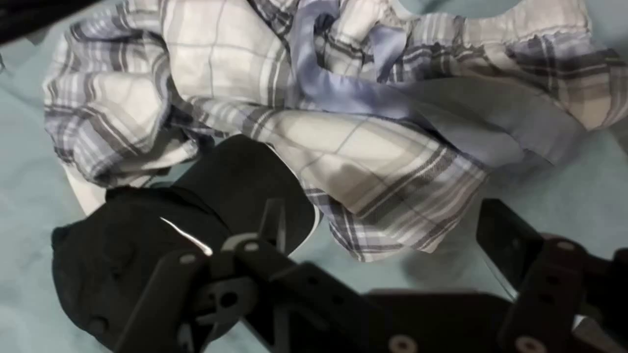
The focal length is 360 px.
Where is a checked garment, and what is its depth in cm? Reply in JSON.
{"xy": [328, 123], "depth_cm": 24.9}
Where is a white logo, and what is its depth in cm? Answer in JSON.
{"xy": [189, 236], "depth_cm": 29.8}
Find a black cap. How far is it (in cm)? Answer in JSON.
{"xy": [112, 255], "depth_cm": 30.7}
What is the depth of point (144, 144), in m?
0.279
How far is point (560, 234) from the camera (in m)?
0.303
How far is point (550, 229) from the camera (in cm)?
30.4
